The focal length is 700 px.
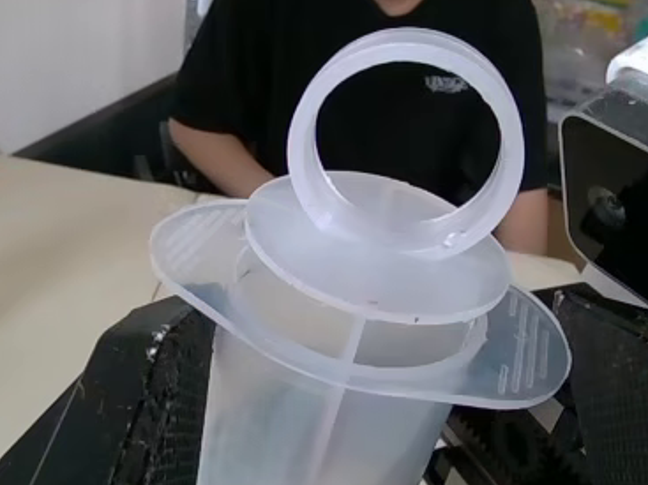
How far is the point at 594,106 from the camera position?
0.123 m

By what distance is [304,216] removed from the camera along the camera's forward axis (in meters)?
0.101

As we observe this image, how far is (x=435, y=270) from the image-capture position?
100 mm

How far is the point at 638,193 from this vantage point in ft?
0.397

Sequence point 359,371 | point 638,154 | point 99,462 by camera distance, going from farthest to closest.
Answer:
point 638,154 → point 359,371 → point 99,462

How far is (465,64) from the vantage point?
9.6 centimetres

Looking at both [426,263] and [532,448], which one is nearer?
[426,263]

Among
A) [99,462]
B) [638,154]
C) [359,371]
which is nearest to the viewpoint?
[99,462]

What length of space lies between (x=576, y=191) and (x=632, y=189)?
0.050 ft

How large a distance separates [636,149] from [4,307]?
0.432m

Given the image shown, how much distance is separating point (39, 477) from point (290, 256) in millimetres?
42

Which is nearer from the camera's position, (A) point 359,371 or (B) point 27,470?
(B) point 27,470

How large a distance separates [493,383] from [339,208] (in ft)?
0.107

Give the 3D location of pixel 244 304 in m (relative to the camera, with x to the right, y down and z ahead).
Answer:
(-0.011, 0.009, 0.095)

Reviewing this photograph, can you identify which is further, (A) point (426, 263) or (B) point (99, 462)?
(A) point (426, 263)

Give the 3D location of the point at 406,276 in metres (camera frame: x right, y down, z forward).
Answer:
(0.011, 0.005, 0.096)

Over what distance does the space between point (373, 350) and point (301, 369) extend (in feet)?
0.040

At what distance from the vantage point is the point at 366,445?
98 mm

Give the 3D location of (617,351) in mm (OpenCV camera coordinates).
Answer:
(37, 14, 88)

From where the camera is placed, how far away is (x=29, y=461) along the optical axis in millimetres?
62

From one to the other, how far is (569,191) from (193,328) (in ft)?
0.274

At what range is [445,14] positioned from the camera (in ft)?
3.058

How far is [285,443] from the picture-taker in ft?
0.323
